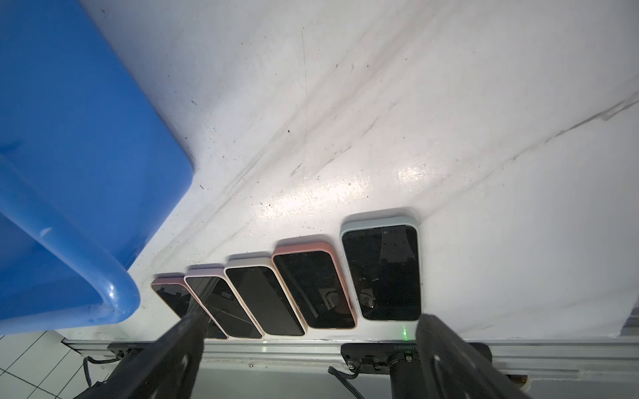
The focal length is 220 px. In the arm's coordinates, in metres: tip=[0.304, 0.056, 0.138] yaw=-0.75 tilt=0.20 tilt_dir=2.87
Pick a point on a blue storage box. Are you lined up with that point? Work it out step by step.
Blue storage box: pixel (96, 171)
Spot straight below the gripper: (338, 182)
Offset right in the picture: about -0.142 m
Offset up in the picture: about 0.036 m
Picture right, in the arm's axes = (cos(yaw), sin(yaw)) = (cos(-0.75), sin(-0.75)) = (0.732, -0.682)
Picture up, in the arm's axes = (-sin(yaw), cos(yaw)) = (0.682, 0.732)
Move = offset right * picture right + offset up * picture up = -0.142 * (0.732, -0.682) + 0.036 * (0.682, 0.732) = (-0.079, 0.123) m
Goal = tip + move = (0.304, 0.056) + (-0.079, 0.123) = (0.225, 0.179) m
Distance to move = sqrt((-0.079)^2 + 0.123^2) = 0.146 m
Lined up (within 0.02 m)? 0.146 >= 0.02, so no
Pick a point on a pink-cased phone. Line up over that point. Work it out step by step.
Pink-cased phone: pixel (314, 247)
Spot straight below the gripper: (338, 182)
Offset right in the picture: about -0.021 m
Offset up in the picture: about -0.073 m
Picture right, in the arm's axes = (cos(yaw), sin(yaw)) = (cos(-0.75), sin(-0.75)) = (0.732, -0.682)
Picture up, in the arm's axes = (-sin(yaw), cos(yaw)) = (0.682, 0.732)
Move = offset right * picture right + offset up * picture up = -0.021 * (0.732, -0.682) + (-0.073) * (0.682, 0.732) = (-0.065, -0.039) m
Goal = tip + move = (0.304, 0.056) + (-0.065, -0.039) = (0.239, 0.017) m
Distance to move = sqrt((-0.065)^2 + (-0.039)^2) = 0.076 m
Lined up before the move (within 0.02 m)? 0.076 >= 0.02, so no
